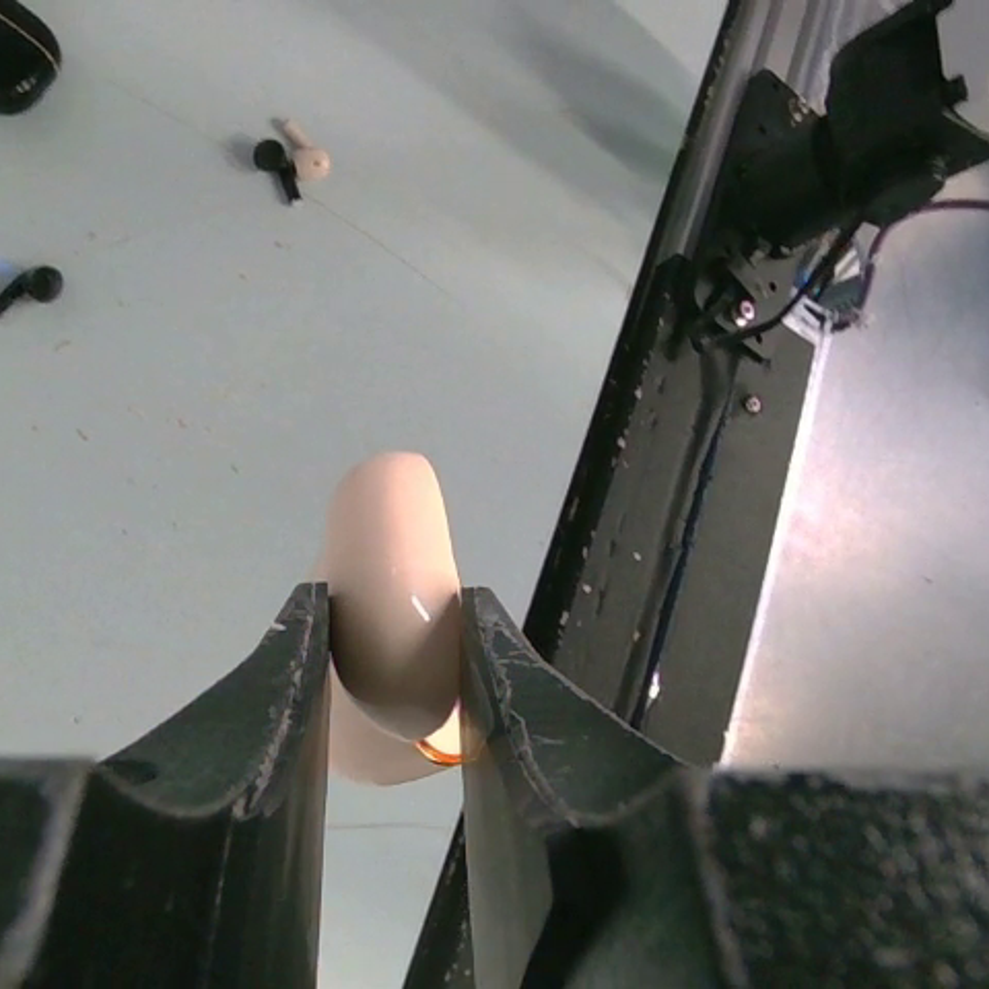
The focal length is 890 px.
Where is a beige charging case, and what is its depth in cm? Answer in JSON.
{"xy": [390, 547], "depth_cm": 14.6}
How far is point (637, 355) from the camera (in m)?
0.502
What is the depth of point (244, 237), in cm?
40.0
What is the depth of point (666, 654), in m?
0.466
